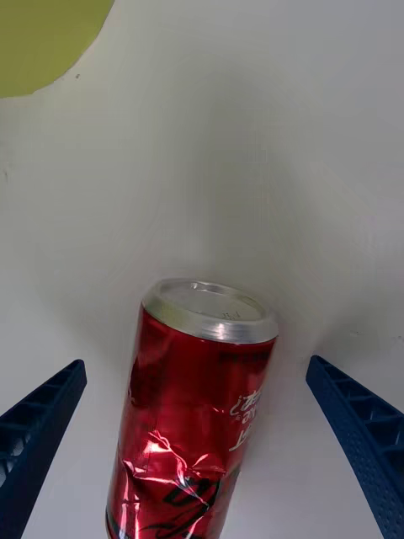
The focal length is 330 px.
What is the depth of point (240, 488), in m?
0.16
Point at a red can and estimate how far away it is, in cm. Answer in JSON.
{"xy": [198, 413], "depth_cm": 10.9}
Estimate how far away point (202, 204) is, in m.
0.15
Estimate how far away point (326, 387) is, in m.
0.12
